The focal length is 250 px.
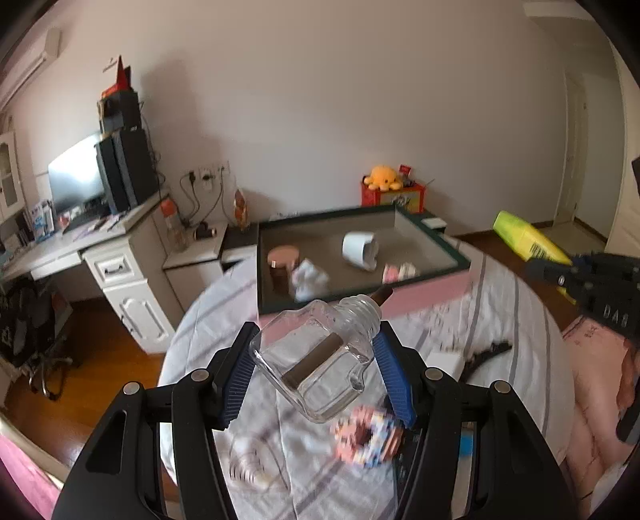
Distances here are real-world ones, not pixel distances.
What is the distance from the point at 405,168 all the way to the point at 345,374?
1501 mm

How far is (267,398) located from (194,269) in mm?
975

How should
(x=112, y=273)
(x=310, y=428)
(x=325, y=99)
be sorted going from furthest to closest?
(x=325, y=99), (x=112, y=273), (x=310, y=428)

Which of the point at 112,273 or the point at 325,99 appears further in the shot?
the point at 325,99

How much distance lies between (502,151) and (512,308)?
195.6 centimetres

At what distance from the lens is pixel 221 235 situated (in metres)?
1.188

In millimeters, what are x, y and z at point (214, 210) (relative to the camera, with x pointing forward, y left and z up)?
(1282, 556, 296)

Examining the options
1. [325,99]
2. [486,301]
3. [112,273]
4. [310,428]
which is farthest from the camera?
[325,99]

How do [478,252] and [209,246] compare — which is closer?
[478,252]

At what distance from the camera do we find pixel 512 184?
158.7 centimetres

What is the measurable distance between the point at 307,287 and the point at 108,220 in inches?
41.52

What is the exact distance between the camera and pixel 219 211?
1294 millimetres

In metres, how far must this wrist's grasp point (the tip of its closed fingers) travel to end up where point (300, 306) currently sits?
0.128

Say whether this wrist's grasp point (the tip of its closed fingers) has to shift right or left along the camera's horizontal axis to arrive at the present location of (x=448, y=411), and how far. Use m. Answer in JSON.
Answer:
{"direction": "right", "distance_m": 0.039}

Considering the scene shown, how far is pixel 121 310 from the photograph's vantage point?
89.1cm

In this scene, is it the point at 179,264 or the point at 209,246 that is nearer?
the point at 179,264

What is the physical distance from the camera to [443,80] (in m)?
1.096

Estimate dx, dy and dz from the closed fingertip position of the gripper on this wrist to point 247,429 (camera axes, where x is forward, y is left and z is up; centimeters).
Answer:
(5.5, 6.1, -12.0)

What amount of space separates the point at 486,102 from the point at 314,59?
1301mm

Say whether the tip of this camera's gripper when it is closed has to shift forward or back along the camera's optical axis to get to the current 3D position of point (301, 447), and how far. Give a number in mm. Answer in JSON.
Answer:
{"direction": "forward", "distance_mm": 41}

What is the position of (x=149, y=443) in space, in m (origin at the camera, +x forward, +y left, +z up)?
(0.047, 0.050, -0.055)

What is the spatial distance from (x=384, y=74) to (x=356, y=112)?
312 millimetres

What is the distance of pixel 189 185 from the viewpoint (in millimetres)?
1181

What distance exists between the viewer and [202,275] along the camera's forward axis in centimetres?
106.8

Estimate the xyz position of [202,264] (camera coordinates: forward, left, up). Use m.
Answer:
(1.038, 0.503, -0.007)

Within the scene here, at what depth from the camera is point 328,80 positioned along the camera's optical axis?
3.432 ft

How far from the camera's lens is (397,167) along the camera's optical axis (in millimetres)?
1372
